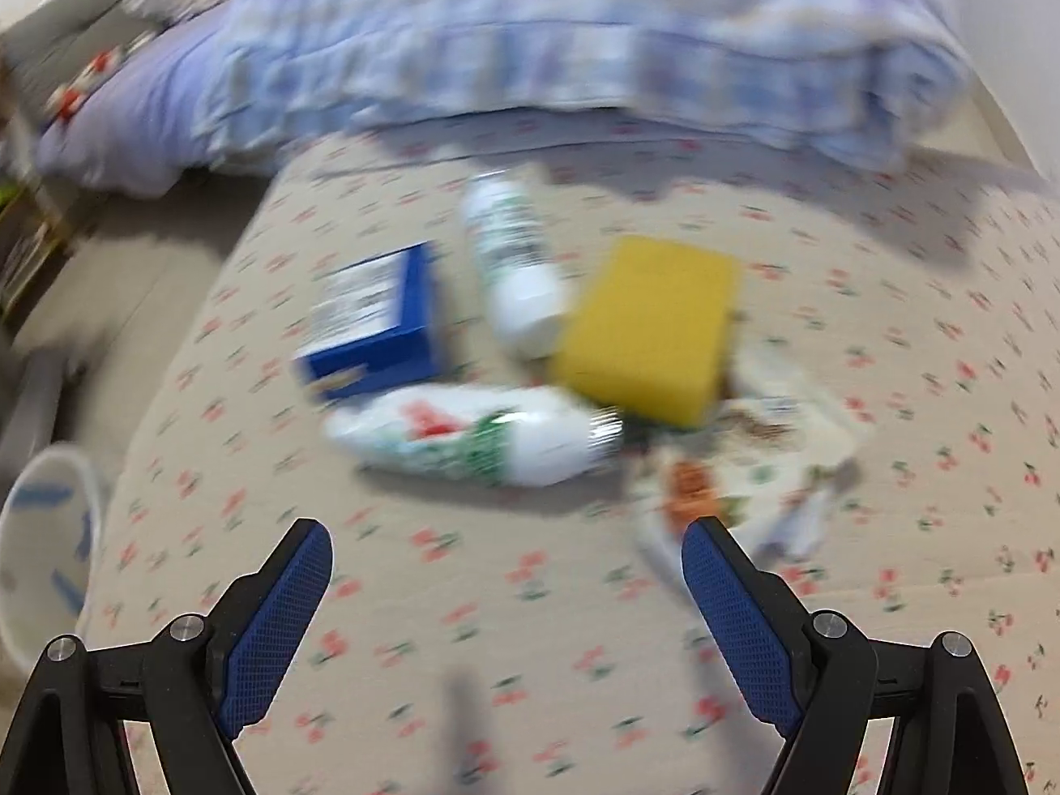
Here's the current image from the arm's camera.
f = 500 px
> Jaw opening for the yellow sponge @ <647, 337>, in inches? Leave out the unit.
2.3
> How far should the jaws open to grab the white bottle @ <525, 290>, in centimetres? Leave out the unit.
3.4
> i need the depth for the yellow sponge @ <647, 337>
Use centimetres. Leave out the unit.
17.7
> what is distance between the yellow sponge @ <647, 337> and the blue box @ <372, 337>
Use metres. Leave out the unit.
0.104
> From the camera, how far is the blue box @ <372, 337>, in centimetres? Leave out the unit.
18.8
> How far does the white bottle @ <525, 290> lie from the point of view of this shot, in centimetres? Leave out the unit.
20.8
